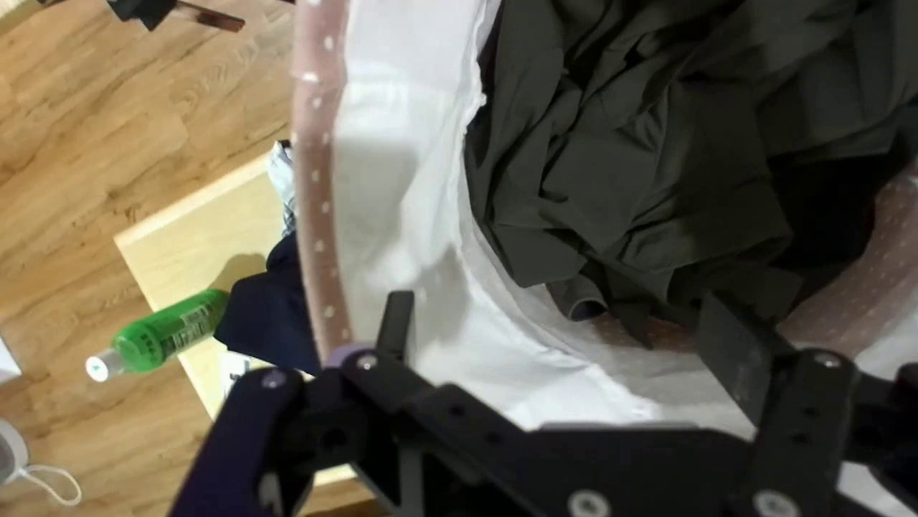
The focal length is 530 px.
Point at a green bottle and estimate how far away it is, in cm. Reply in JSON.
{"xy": [168, 331], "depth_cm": 67.7}
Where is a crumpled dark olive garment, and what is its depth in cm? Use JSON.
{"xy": [630, 164], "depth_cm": 41.6}
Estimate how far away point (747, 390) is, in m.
0.136
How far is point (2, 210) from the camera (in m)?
1.511
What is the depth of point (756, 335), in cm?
13.2
